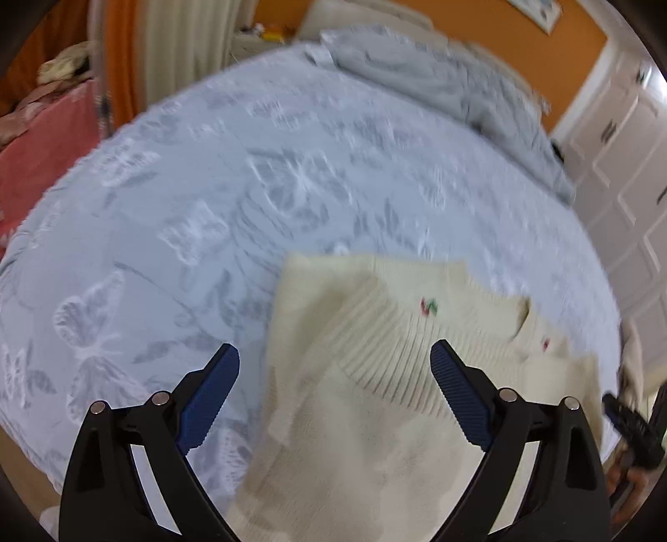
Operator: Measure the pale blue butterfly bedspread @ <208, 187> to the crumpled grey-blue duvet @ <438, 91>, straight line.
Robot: 38 inches
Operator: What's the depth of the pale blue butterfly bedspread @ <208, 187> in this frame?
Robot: 10 inches
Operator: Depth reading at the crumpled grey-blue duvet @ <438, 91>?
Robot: 30 inches
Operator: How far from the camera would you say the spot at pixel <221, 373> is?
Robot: 3 inches
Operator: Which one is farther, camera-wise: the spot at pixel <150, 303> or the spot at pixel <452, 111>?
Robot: The spot at pixel <452, 111>
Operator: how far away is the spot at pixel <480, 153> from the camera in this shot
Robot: 26 inches
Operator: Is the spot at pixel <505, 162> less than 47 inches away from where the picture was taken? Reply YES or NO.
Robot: YES
